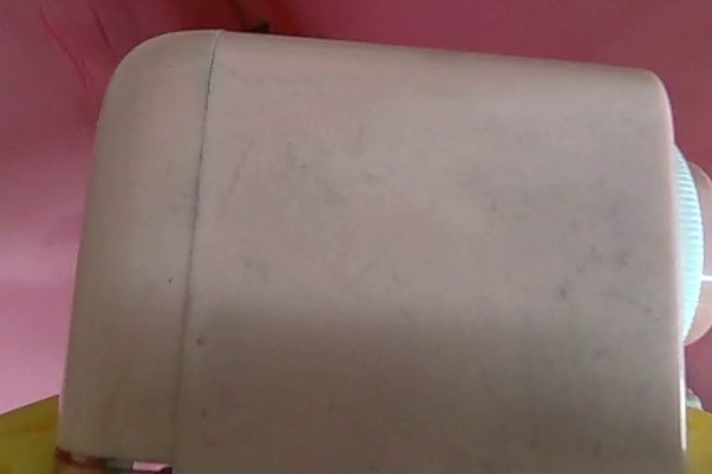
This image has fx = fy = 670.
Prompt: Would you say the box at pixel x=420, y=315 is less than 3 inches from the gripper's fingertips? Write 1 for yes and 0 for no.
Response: 1

